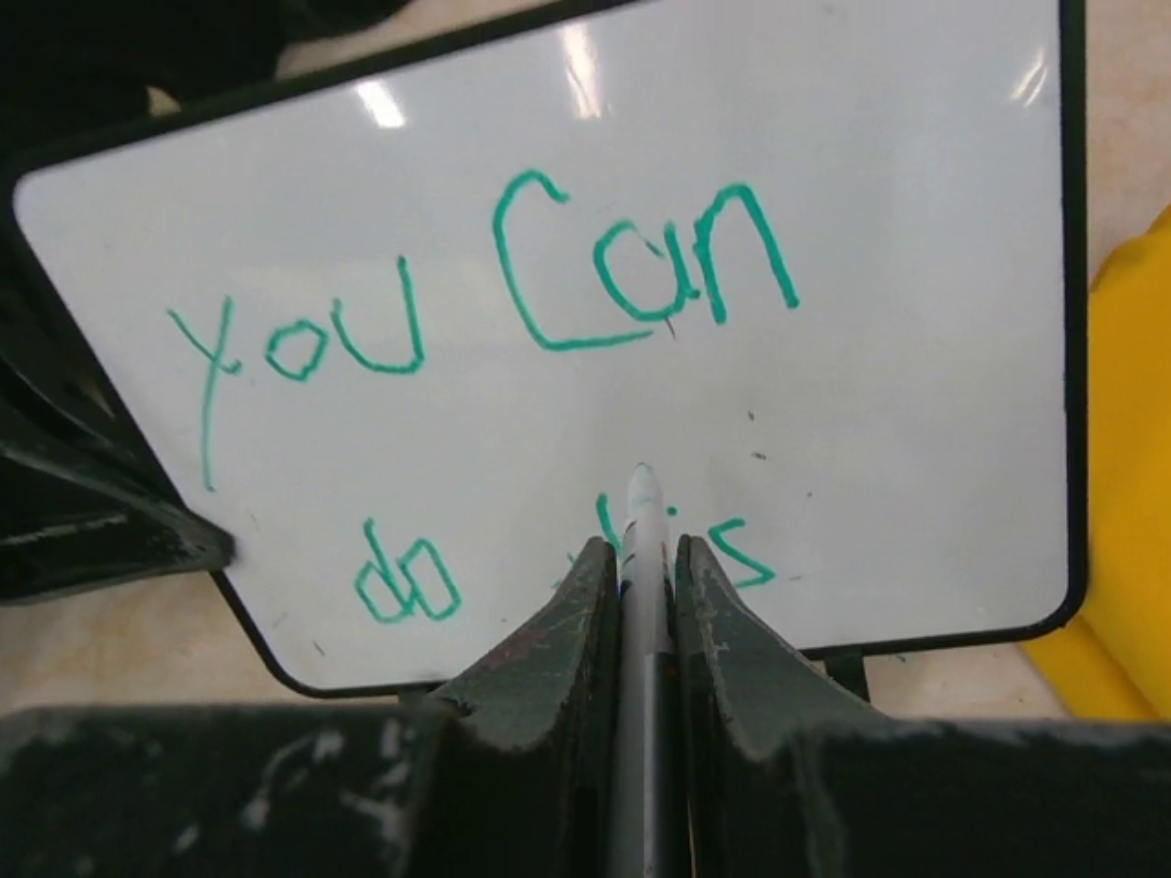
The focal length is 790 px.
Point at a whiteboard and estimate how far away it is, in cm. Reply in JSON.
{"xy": [655, 233], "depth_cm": 21.2}
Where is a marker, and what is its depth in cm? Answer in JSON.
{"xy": [644, 584], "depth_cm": 12.5}
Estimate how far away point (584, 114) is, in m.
0.20
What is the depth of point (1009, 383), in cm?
21.8
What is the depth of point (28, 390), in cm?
27.6
